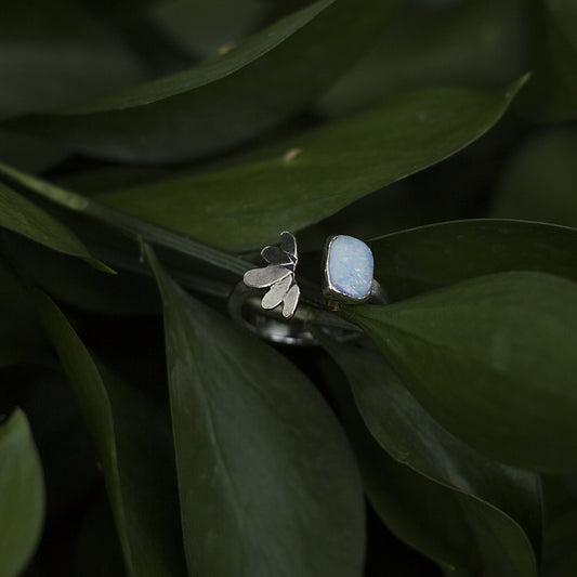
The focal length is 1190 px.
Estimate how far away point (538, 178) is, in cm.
19.3
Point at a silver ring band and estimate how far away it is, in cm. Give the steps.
Position in the image: (292, 325)
Edges: (228, 313), (385, 303)
Size in the image = √((385 - 228)² + (313 - 303)²) = 157 px
True size ≈ 2.4 cm
Distance = focal length × true size / size in the image = 1190 × 2.4 / 157 = 18.2 cm
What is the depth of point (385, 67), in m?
0.204
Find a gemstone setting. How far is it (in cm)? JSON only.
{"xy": [348, 269], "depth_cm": 15.0}
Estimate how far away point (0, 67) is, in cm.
19.3
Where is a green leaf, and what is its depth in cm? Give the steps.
Position in the image: (319, 170)
Edges: (112, 206), (521, 82)
Size in the image = √((521 - 112)² + (206 - 82)²) = 427 px
True size ≈ 6.0 cm
Distance = focal length × true size / size in the image = 1190 × 6.0 / 427 = 16.7 cm
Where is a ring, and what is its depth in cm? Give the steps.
Position in the image: (288, 291)
Edges: (230, 312), (372, 270)
Size in the image = √((372 - 230)² + (312 - 270)²) = 148 px
True size ≈ 1.9 cm
Distance = focal length × true size / size in the image = 1190 × 1.9 / 148 = 15.3 cm
